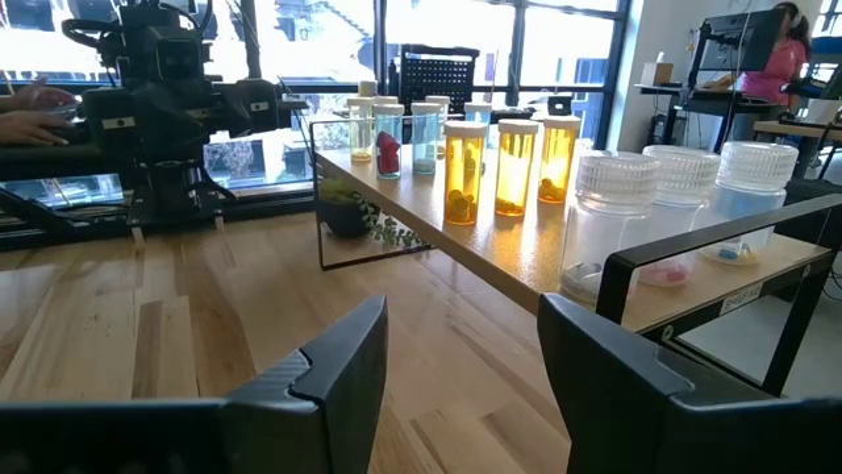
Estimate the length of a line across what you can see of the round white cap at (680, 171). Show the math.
True span: about 3.1 cm
Opposite edges: (679, 202), (682, 147)
Span in the image = sqrt((682 - 679)^2 + (202 - 147)^2) = 55 px
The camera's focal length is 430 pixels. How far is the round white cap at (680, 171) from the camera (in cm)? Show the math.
Distance from the camera = focal length * true span / span in the image = 430 * 3.1 / 55 = 24.2 cm
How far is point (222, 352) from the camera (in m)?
0.373
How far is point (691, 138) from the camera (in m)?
4.255
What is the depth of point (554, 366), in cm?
9.5
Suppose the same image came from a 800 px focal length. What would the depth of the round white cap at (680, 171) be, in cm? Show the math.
Distance from the camera = focal length * true span / span in the image = 800 * 3.1 / 55 = 45.1 cm
